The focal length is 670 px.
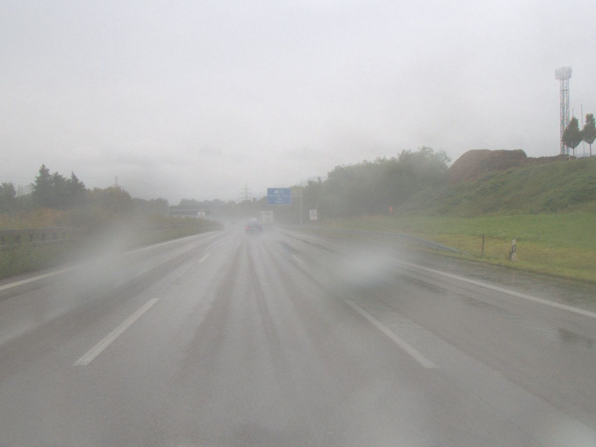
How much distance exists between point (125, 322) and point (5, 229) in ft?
38.3

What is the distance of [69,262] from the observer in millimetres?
22713

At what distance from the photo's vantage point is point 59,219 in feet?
93.5

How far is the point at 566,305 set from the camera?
12.6 meters

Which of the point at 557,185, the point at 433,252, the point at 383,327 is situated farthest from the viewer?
the point at 557,185

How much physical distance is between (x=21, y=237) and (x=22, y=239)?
0.50 ft

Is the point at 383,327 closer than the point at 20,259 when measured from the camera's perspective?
Yes

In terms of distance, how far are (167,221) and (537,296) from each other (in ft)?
166

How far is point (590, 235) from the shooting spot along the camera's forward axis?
33.0 metres

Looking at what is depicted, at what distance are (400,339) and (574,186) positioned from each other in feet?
201

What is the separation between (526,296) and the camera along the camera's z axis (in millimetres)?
14347

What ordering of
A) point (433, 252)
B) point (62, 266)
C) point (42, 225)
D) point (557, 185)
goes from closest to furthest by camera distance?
point (62, 266)
point (42, 225)
point (433, 252)
point (557, 185)

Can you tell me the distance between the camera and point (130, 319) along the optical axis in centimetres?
1011

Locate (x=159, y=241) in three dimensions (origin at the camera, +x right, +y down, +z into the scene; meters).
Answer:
(-9.66, 1.17, 46.20)

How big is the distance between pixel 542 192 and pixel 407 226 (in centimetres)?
2121

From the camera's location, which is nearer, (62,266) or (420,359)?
(420,359)

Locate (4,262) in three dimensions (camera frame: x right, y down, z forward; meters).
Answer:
(-7.63, 0.96, 17.03)

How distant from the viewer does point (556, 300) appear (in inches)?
526

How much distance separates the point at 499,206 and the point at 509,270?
57.4m

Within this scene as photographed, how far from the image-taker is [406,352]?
7921 millimetres

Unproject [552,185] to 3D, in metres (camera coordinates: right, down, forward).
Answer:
(28.12, -4.05, 75.12)

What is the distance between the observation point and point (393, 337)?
8.98 metres

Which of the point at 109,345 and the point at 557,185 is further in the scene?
the point at 557,185
